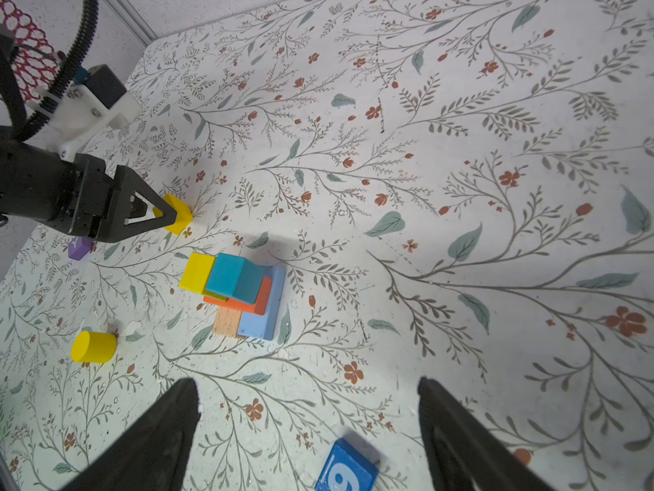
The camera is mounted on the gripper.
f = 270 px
[request] fingertips to the light blue block at pixel (235, 278) under 310 millimetres? Write 1 for yes and 0 for no.
[reply] 1
[request] How far forward is the blue cube at pixel (350, 473), measured from the fingertips along where the gripper points? A rough figure will do.
[reply] Roughly 29 millimetres.
[request] What planar nudge makes the fingers point straight at the blue cube at pixel (350, 473)? A rough figure will do.
[reply] Right by 28 millimetres, then down by 111 millimetres.
[request] Left or right: where is the orange block at pixel (257, 309) relative to the jaws?
[reply] Left.
[request] is it lined up with the yellow brick at pixel (200, 261) within 40 millimetres or not
Write 1 for yes and 0 for no.
[reply] 0
[request] Along the gripper's pointing direction, how far is the fingertip plane from the orange block at pixel (257, 309)? A rough figure will do.
[reply] Roughly 118 millimetres.
[request] how much further forward from the fingertips to the yellow brick at pixel (200, 261)
A rough figure will do.
[reply] Roughly 134 millimetres.
